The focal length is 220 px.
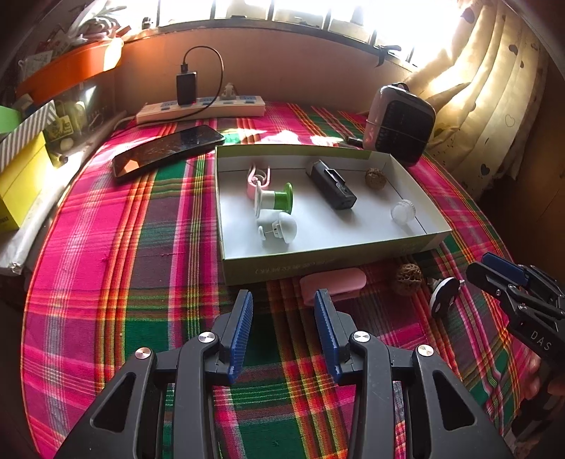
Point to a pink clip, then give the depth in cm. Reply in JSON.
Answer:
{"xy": [334, 284], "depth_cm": 14.6}

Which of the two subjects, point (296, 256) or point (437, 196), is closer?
point (296, 256)

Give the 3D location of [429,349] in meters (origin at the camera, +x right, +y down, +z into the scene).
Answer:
(0.058, 0.043, 0.064)

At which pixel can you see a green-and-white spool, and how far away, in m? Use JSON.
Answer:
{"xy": [274, 200], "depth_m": 0.186}

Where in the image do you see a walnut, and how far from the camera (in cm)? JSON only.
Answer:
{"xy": [408, 279], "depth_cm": 15.6}

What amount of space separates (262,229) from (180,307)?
9.0 cm

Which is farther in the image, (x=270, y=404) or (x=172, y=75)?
(x=172, y=75)

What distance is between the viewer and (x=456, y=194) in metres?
0.339

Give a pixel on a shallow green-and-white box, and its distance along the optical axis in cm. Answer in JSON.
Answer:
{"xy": [318, 263], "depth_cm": 15.8}

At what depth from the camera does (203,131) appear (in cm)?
28.3

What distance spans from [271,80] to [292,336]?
0.552m

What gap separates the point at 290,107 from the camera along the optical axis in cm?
44.4

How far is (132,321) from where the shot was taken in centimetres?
12.4

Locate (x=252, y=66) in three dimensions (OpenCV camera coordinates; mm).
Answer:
(-73, -420, 399)

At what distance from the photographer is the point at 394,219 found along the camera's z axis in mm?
231

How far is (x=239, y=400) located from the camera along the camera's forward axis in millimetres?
108

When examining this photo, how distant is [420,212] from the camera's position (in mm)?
235

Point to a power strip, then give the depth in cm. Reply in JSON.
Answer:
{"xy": [236, 109], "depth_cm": 34.8}

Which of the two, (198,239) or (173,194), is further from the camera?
(173,194)

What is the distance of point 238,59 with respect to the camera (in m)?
0.379

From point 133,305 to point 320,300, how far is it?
136 millimetres

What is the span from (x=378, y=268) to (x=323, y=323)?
11.8cm

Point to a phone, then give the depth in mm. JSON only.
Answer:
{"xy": [168, 150], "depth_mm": 241}
